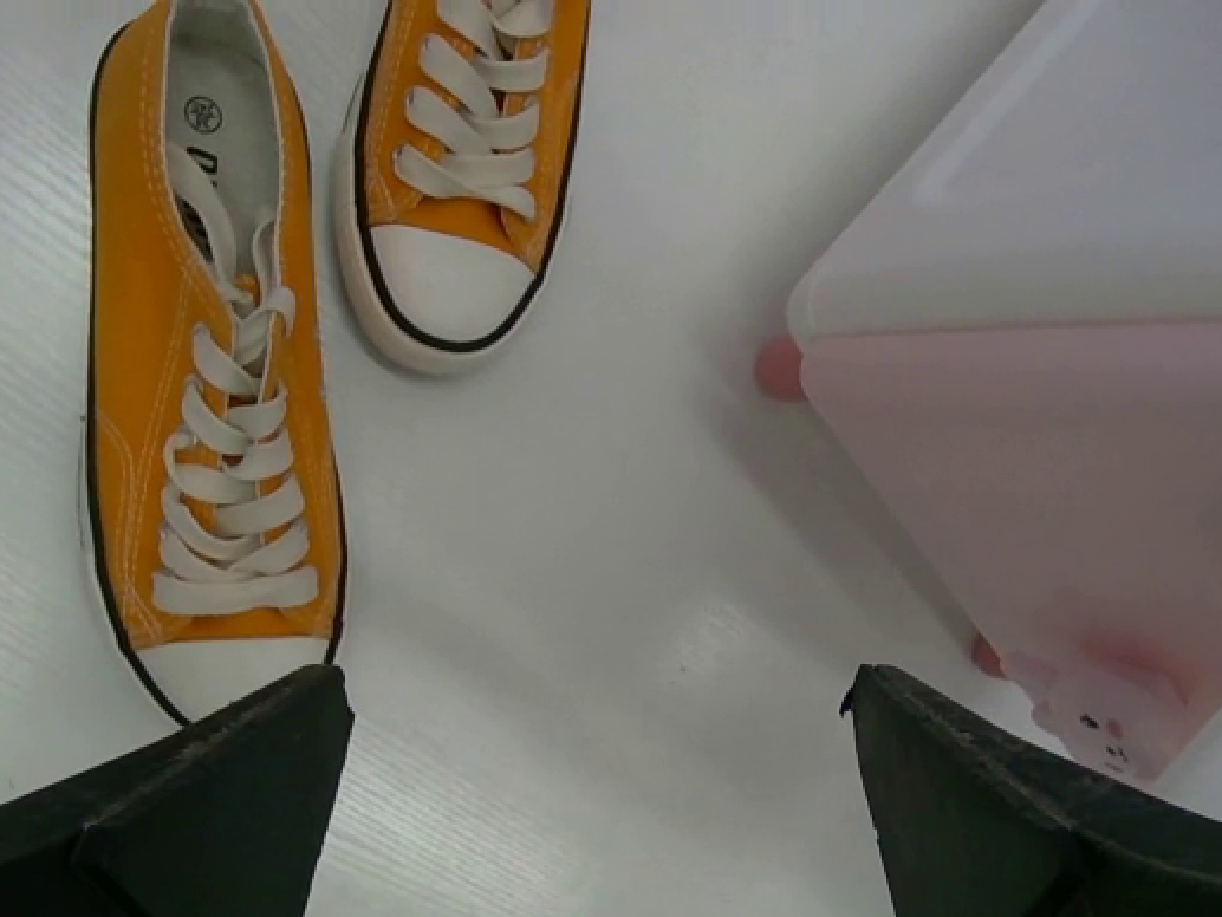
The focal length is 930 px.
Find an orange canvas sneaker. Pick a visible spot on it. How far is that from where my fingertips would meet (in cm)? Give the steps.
Where the fingertips would meet: pixel (599, 681), depth ≈ 14.9 cm
Orange canvas sneaker: pixel (216, 532), depth ≈ 29.9 cm
Forward = object depth - fingertip depth = 29.9 - 14.9 = 15.0 cm
Right of the fingertips ≈ -13.0 cm
Down from the fingertips ≈ -3.2 cm
Distance = sqrt(forward^2 + right^2 + down^2) = sqrt(15.0^2 + (-13.0)^2 + (-3.2)^2) = 20.1 cm
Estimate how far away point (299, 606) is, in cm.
32.0
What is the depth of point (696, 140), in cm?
40.5
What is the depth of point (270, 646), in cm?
32.3
